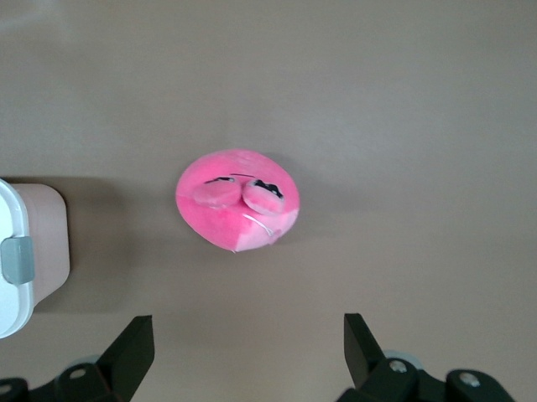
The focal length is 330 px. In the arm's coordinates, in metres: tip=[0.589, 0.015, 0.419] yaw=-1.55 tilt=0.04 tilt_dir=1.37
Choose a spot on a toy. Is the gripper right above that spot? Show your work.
Toy: pixel (239, 200)
Spot straight below the gripper: (268, 224)
Offset right in the image ≈ -0.035 m
Offset up in the image ≈ 0.035 m
Image right, in the arm's axes = (cos(yaw), sin(yaw)) = (cos(-1.55), sin(-1.55)) = (0.021, -1.000)
Image up, in the arm's axes = (-sin(yaw), cos(yaw)) = (1.000, 0.021)
Move = offset right · image right + offset up · image up = -0.035 · (0.021, -1.000) + 0.035 · (1.000, 0.021) = (0.034, 0.036) m
New position = tip + move = (0.589, 0.015) + (0.034, 0.036) = (0.623, 0.051) m
Length of the move = √(0.034² + 0.036²) = 0.050 m
Lined up (within 0.02 m)? 0.050 ≥ 0.02, so no
